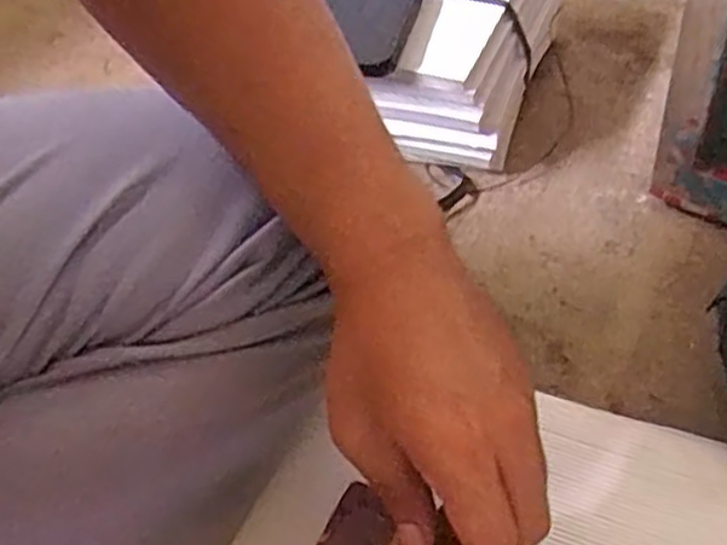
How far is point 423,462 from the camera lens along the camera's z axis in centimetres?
31.4

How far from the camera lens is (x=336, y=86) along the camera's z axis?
355 millimetres

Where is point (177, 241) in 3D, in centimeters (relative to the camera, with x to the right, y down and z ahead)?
(-7.9, -1.4, 37.8)

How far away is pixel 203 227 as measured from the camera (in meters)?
0.377

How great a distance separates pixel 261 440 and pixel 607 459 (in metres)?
0.183

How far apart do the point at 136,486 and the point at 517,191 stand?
348 millimetres

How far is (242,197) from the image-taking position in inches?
14.74

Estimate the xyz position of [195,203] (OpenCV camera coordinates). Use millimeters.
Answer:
(-72, -30, 377)

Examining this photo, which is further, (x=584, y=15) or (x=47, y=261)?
(x=584, y=15)

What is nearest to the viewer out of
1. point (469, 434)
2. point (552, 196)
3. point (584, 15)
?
point (469, 434)

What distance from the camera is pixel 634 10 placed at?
0.721 m

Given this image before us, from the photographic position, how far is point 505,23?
1.961 ft

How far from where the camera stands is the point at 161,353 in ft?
1.254

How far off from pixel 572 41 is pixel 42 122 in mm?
462

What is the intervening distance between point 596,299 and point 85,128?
0.321 m

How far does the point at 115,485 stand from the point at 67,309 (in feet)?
0.277

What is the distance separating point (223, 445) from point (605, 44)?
0.489 metres

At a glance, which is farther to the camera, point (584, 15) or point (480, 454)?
point (584, 15)

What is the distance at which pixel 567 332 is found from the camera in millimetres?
516

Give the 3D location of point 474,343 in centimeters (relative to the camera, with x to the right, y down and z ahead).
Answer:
(4.8, 3.0, 33.7)

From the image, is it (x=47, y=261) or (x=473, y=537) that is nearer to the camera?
(x=473, y=537)

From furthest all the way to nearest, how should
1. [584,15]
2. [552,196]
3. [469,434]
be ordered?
[584,15] → [552,196] → [469,434]

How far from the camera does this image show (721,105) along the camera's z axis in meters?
0.506
